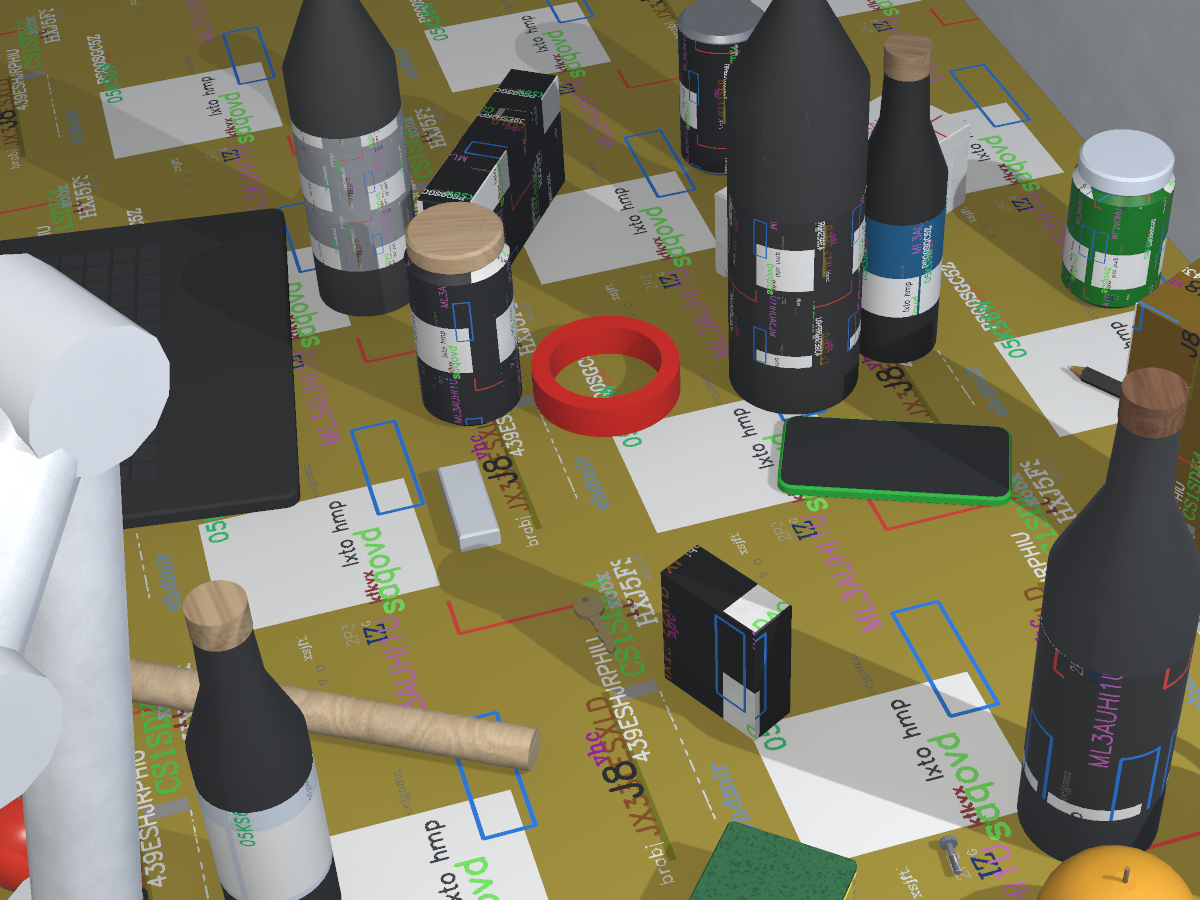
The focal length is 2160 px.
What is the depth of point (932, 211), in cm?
140.1
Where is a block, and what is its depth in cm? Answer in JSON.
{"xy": [469, 506], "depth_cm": 136.8}
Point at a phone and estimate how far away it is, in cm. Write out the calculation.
Location: (896, 461)
Endpoints: (780, 454), (1011, 467)
Apparent span = √((1011 - 780)² + (467 - 454)²) = 231 px
Real span ≈ 14.7 cm
Distance from the camera = focal length × real span / apparent span = 2160 × 14.7 / 231 = 137.5 cm
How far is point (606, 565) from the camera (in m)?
1.343
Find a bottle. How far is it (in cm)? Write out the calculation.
Location: (903, 211)
Endpoints: (866, 197), (945, 200)
Apparent span = √((945 - 866)² + (200 - 197)²) = 79 px
Real span ≈ 5.2 cm
Distance from the camera = focal length × real span / apparent span = 2160 × 5.2 / 79 = 142.2 cm
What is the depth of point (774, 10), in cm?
128.3
